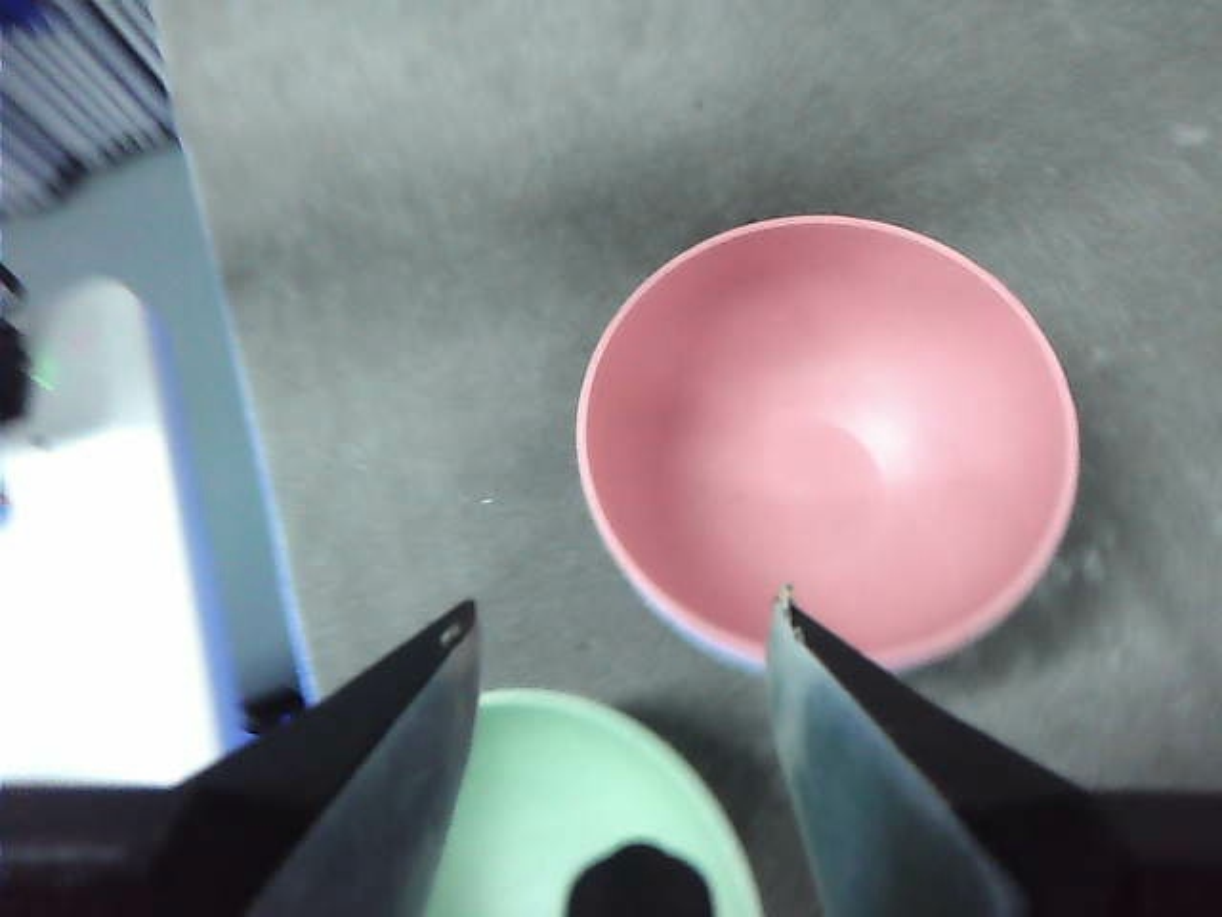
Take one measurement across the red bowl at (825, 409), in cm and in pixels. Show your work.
True size ≈ 14.9 cm
Edges: (577, 437), (1077, 444)
Size in the image = √((1077 − 577)² + (444 − 437)²) = 500 px
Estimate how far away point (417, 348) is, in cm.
39.3
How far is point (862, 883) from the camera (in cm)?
9.5
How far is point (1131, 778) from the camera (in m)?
0.300
